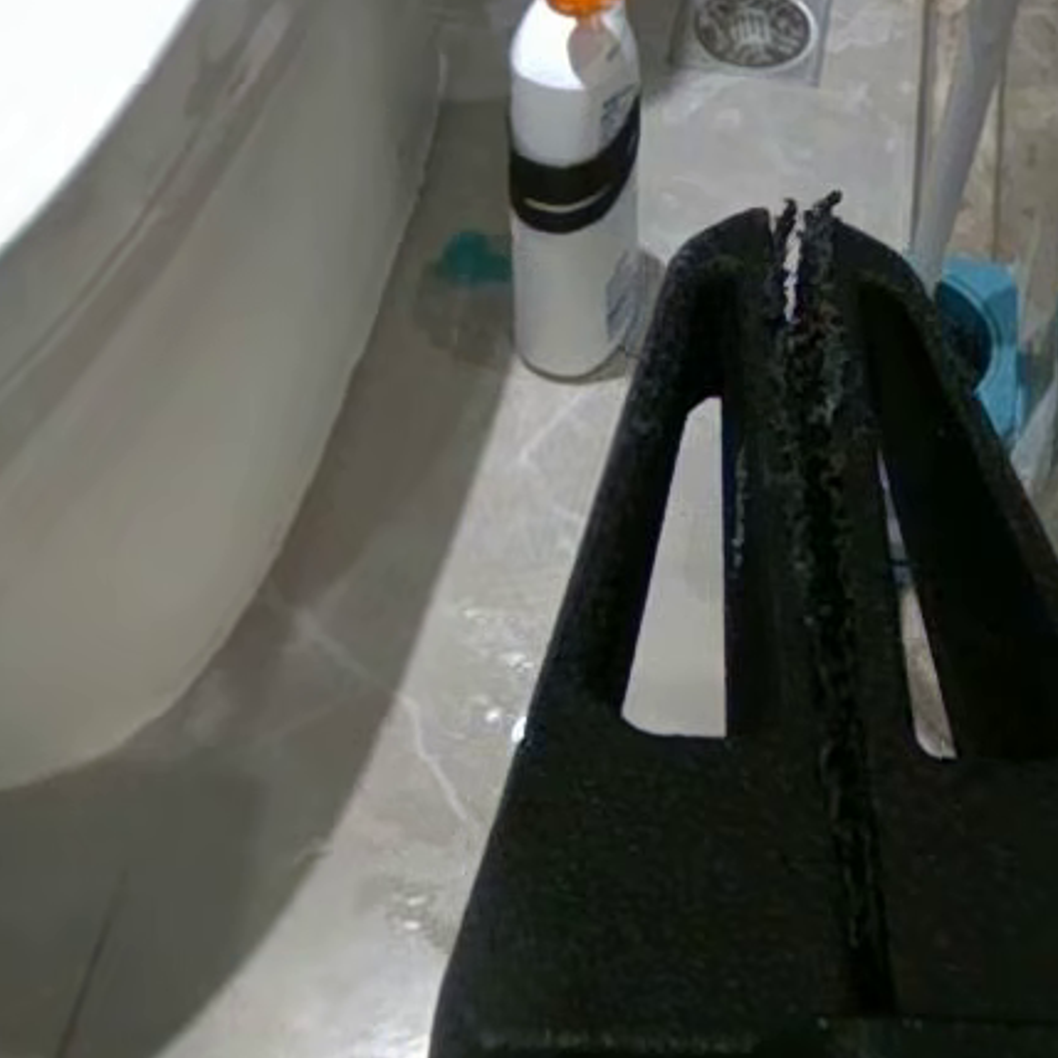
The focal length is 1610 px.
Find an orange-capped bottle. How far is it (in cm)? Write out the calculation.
Pixel: (569, 171)
Endpoints: (508, 164), (639, 159)
Span in pixels = sqrt((639 - 508)^2 + (164 - 159)^2) = 131 px
Actual span: about 6.5 cm
Depth = focal length * actual span / span in pixels = 1610 * 6.5 / 131 = 79.9 cm
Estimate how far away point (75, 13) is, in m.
0.491
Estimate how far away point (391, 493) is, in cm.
84.5
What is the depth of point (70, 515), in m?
0.644
